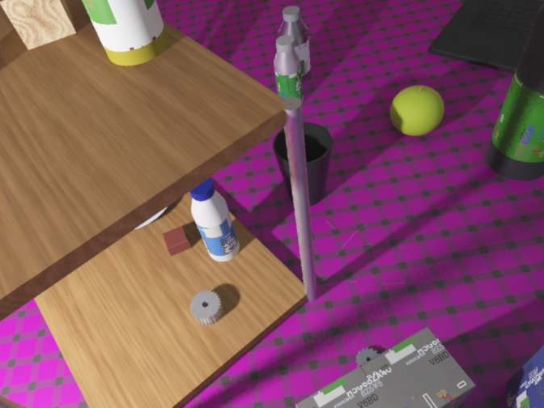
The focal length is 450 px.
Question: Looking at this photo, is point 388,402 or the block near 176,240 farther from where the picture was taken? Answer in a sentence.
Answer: I'd go with the block near 176,240.

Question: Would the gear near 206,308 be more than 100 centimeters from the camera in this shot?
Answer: No.

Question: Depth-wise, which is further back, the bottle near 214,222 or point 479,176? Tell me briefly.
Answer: Point 479,176, I'd say.

